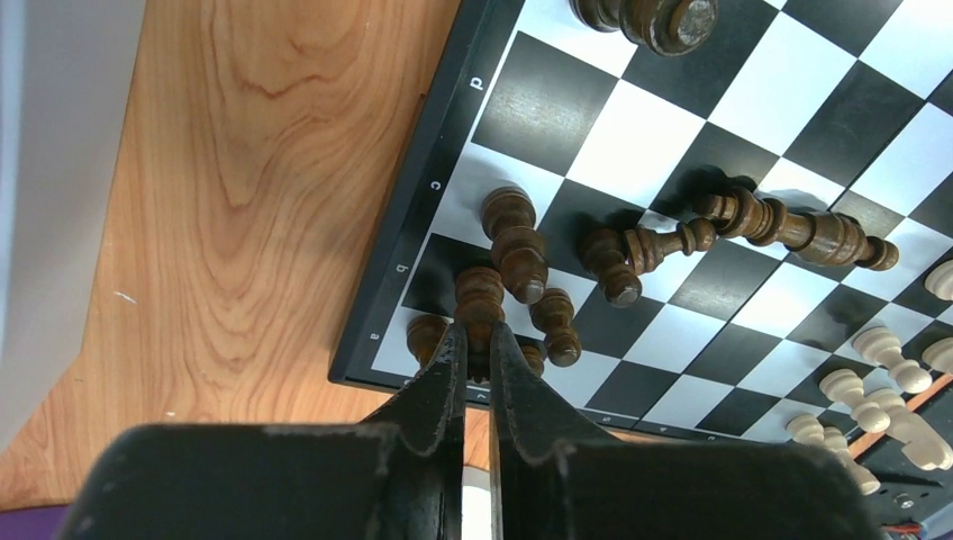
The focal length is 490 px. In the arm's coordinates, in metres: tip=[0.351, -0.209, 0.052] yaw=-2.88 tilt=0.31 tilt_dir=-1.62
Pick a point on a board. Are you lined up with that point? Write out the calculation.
Board: pixel (802, 111)
Where the gripper would land: (474, 286)
Offset right in the image ≈ 0.100 m
Offset up in the image ≈ 0.059 m
Image right, in the arm's axes = (cos(yaw), sin(yaw)) = (cos(-2.88), sin(-2.88)) = (-0.966, -0.259)
Image up, in the arm's axes = (-sin(yaw), cos(yaw)) = (0.259, -0.966)
Move = offset right * image right + offset up * image up = 0.100 * (-0.966, -0.259) + 0.059 * (0.259, -0.966) = (-0.081, -0.083) m
Target = tip + move = (0.351, -0.209) + (-0.081, -0.083) = (0.270, -0.292) m
Length of the move = sqrt((-0.081)^2 + (-0.083)^2) = 0.116 m
Lined up (within 0.02 m)? 0.116 >= 0.02, so no
